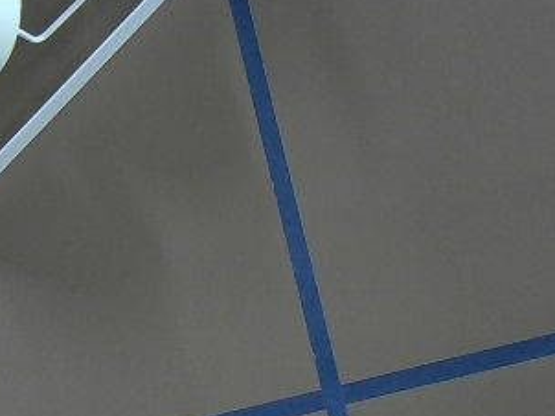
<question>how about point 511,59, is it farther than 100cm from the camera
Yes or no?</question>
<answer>no</answer>
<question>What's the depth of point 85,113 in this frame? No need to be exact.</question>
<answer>around 46cm</answer>
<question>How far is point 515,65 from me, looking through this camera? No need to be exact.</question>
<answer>around 43cm</answer>
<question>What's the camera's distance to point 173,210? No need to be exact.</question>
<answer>around 45cm</answer>
